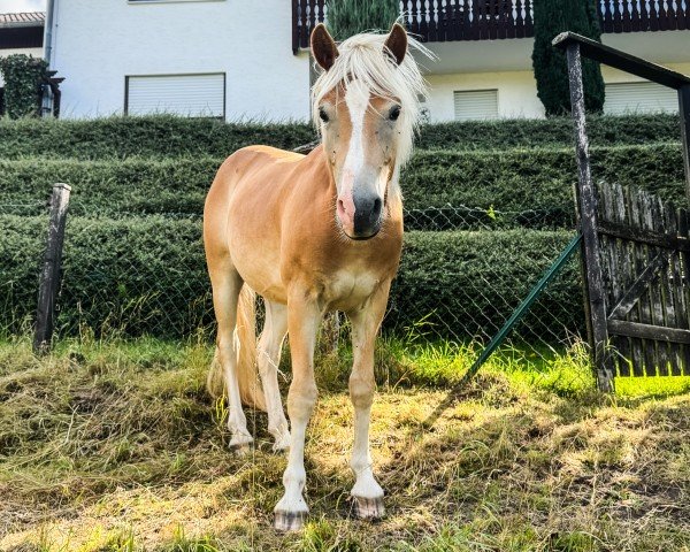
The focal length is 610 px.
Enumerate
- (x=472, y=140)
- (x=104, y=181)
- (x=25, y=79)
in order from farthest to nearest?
(x=25, y=79)
(x=472, y=140)
(x=104, y=181)

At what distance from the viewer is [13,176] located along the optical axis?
8.36m

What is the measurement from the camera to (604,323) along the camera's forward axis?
13.6 feet

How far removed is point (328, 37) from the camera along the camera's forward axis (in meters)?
2.70

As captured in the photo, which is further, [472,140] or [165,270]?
[472,140]

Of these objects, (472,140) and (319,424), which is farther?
(472,140)

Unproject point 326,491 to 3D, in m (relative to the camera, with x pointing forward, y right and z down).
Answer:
(2.88, -0.09, 1.01)

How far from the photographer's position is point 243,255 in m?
3.57

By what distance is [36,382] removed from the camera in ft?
13.8

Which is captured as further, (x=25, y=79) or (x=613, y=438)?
(x=25, y=79)

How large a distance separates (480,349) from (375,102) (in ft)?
10.7

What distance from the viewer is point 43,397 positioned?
4.02 m

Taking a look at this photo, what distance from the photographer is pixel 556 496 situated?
2766 millimetres

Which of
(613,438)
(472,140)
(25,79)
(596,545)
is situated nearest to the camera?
(596,545)

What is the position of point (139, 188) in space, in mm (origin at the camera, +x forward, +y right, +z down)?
(8430, -2818, -1208)

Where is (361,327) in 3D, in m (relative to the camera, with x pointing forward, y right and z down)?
(2.90, 0.08, 0.24)

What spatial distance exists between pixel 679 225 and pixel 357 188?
3.52 meters

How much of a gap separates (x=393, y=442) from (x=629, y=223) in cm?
243

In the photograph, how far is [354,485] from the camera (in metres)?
2.78

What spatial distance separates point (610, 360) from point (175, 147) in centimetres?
843

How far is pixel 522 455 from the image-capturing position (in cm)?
312

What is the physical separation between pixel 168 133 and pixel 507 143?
5862mm

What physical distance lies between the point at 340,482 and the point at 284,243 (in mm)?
1173
